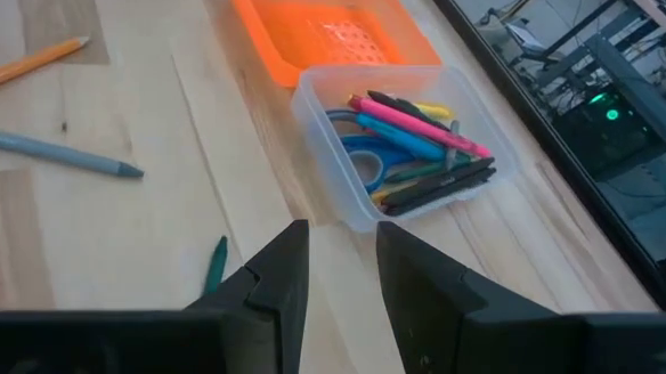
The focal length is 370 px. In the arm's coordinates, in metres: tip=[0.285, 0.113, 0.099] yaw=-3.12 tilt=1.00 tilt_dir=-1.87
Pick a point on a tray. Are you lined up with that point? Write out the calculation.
Tray: at (319, 106)
Going straight down, the gripper lands at: (226, 312)
Error right in the picture: about 0.040 m
Error up in the picture: about 0.137 m
Picture right, in the arm's axes = (cos(yaw), sin(yaw)) = (cos(-3.12), sin(-3.12)) = (-1.000, -0.022)
Picture up, in the arm's axes = (-sin(yaw), cos(yaw)) = (0.022, -1.000)
Move = error right * picture right + error up * picture up = 0.040 * (-1.000, -0.022) + 0.137 * (0.022, -1.000) = (-0.037, -0.138) m
Target = tip + move = (0.285, 0.113) + (-0.037, -0.138) = (0.248, -0.025) m
Distance to move = sqrt((-0.037)^2 + (-0.138)^2) = 0.143 m
Lined up (within 0.02 m)? 0.143 >= 0.02, so no
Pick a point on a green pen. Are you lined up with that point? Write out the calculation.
Green pen: at (216, 266)
Going straight down, the gripper lands at: (226, 312)
Error right in the picture: about -0.011 m
Error up in the picture: about 0.023 m
Picture right, in the arm's axes = (cos(yaw), sin(yaw)) = (cos(-3.12), sin(-3.12)) = (-1.000, -0.022)
Picture up, in the arm's axes = (-sin(yaw), cos(yaw)) = (0.022, -1.000)
Move = error right * picture right + error up * picture up = -0.011 * (-1.000, -0.022) + 0.023 * (0.022, -1.000) = (0.012, -0.023) m
Target = tip + move = (0.285, 0.113) + (0.012, -0.023) = (0.297, 0.090) m
Distance to move = sqrt(0.012^2 + (-0.023)^2) = 0.026 m
Lined up (within 0.02 m)? 0.026 >= 0.02, so no
